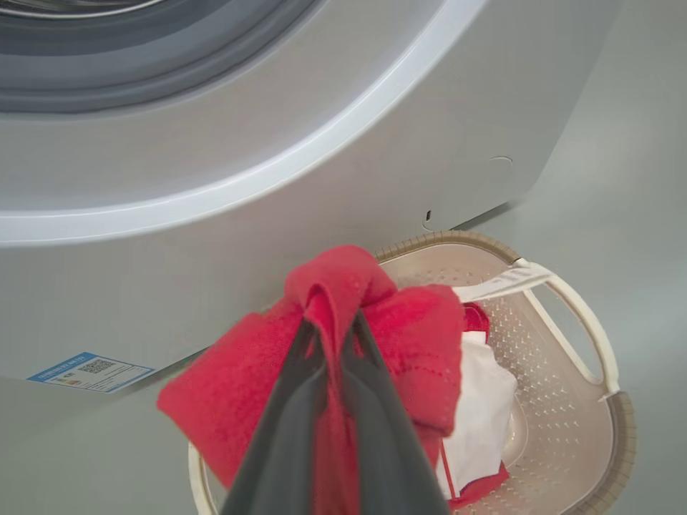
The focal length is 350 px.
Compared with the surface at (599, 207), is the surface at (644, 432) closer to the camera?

yes

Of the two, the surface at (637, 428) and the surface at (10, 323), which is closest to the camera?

the surface at (10, 323)

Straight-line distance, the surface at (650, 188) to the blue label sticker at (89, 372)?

about 689 mm

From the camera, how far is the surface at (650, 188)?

about 450 mm

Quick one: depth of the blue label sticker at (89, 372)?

about 333 mm

